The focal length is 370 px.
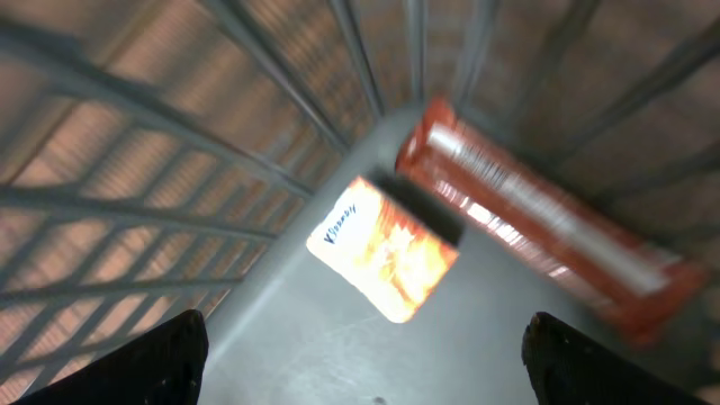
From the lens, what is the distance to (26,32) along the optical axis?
7.0 centimetres

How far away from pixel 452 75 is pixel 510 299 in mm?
136

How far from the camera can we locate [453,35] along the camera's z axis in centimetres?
16.6

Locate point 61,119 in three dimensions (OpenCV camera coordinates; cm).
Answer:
(-7.2, -2.0, 8.6)

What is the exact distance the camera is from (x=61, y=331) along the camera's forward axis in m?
0.14

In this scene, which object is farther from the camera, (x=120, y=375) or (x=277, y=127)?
(x=277, y=127)

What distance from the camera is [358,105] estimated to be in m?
0.20

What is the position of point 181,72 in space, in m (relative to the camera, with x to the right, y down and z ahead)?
(-0.051, -0.037, 0.102)

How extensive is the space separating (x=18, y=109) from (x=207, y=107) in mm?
48

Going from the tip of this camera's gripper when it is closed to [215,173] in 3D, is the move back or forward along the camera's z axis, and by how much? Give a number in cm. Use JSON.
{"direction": "forward", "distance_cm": 4.8}

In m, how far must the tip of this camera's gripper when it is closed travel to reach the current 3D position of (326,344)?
0.15

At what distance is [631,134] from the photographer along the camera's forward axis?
148 mm

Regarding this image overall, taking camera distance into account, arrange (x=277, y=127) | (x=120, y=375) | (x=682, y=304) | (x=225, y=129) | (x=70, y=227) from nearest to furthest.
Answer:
(x=120, y=375)
(x=70, y=227)
(x=225, y=129)
(x=277, y=127)
(x=682, y=304)

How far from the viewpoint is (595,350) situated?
70 millimetres

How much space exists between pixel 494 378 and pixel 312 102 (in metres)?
0.19

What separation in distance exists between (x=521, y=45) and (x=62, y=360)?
22.7cm

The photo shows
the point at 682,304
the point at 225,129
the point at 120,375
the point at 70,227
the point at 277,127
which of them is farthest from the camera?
the point at 682,304

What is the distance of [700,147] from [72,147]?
0.20 metres

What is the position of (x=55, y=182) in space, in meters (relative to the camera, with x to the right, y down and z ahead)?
(-0.080, -0.005, 0.095)

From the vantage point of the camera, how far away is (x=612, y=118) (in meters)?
0.15

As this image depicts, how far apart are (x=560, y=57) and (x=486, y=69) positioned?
0.132ft

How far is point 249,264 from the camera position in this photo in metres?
0.23

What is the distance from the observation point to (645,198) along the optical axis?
0.18 metres

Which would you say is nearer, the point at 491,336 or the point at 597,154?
the point at 597,154

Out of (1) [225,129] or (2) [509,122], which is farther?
(2) [509,122]

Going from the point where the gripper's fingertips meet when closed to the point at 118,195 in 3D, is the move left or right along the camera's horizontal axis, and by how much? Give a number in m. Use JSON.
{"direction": "left", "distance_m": 0.075}

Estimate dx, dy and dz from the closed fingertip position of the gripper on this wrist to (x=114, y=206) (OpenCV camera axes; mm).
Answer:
(-78, -33, 19)
